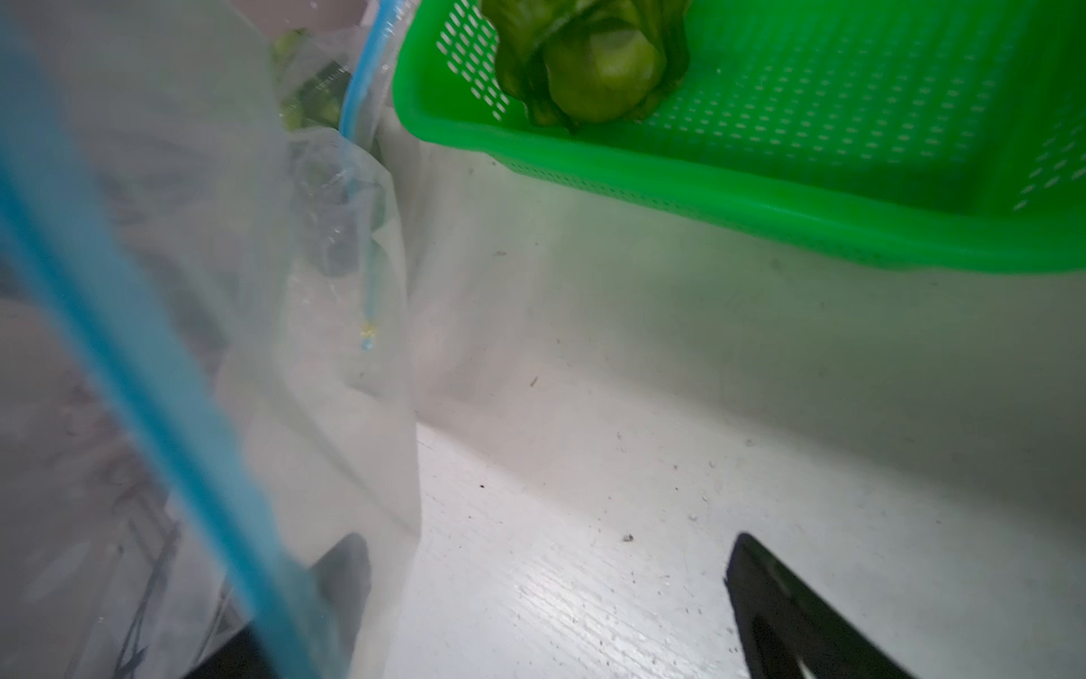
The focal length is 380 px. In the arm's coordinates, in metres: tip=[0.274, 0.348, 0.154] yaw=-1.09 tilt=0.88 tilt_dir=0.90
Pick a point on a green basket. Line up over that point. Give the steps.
Green basket: pixel (873, 130)
Going straight down, the gripper lands at: (657, 507)
Error right in the picture ≈ 0.135 m
Error up in the picture ≈ 0.188 m
Picture right, in the arm's axes = (cos(yaw), sin(yaw)) = (cos(-1.09), sin(-1.09)) = (0.462, -0.887)
Picture up, in the arm's axes = (-sin(yaw), cos(yaw)) = (0.887, 0.462)
Move = error right × picture right + error up × picture up = 0.135 × (0.462, -0.887) + 0.188 × (0.887, 0.462) = (0.229, -0.033) m
New position = tip + move = (0.274, 0.348) + (0.229, -0.033) = (0.503, 0.315) m
Length of the move = √(0.229² + (-0.033)²) = 0.231 m
Lined up already (within 0.02 m)? 0.231 ≥ 0.02, so no
